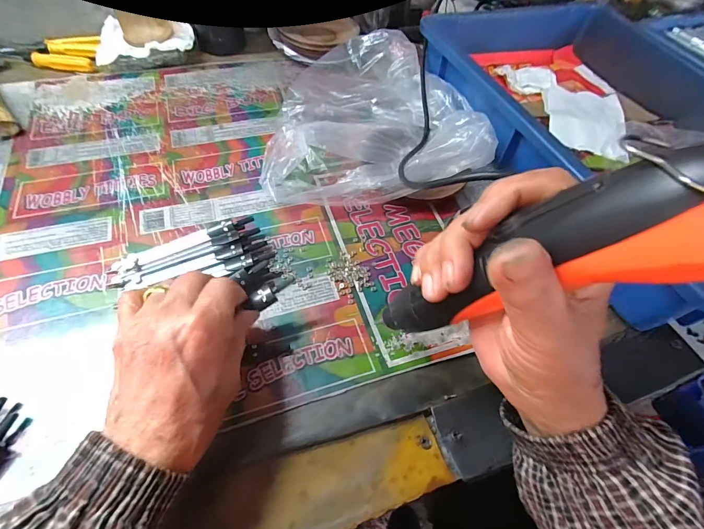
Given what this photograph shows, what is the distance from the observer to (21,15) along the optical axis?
0.45 metres

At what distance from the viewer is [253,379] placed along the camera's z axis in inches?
10.47

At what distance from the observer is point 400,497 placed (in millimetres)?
233

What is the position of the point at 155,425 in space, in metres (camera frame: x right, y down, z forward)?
(-0.096, 0.079, 0.176)

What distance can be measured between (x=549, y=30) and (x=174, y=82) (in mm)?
521

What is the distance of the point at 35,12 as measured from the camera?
44.9cm

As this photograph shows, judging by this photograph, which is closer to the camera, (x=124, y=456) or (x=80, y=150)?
(x=124, y=456)

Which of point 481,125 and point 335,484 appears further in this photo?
point 481,125

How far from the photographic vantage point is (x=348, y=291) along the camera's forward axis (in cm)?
31.3

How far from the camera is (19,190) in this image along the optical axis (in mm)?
345

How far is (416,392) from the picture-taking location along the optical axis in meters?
0.27

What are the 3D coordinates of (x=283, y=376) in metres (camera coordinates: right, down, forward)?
(-0.051, 0.083, 0.267)

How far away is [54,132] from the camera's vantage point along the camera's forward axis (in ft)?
1.29

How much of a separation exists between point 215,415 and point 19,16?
57.5cm

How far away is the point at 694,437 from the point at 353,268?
41.8cm

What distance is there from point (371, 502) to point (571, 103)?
0.52 metres

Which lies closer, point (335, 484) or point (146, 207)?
point (335, 484)

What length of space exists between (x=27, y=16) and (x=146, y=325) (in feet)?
1.71

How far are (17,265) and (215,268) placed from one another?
0.17m

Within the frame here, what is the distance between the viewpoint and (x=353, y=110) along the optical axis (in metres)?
0.44

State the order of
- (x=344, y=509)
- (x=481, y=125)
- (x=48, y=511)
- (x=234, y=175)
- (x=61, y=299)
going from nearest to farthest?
(x=48, y=511) → (x=344, y=509) → (x=61, y=299) → (x=481, y=125) → (x=234, y=175)

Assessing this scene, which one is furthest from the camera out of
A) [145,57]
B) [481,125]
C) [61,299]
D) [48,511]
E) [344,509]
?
[145,57]

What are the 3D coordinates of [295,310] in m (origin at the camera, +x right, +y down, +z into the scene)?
(-0.047, 0.038, 0.299)
